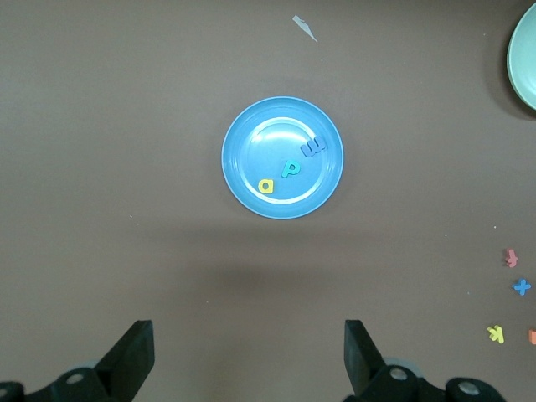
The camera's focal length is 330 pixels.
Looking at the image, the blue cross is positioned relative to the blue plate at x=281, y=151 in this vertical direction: down.
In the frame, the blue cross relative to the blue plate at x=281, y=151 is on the right.
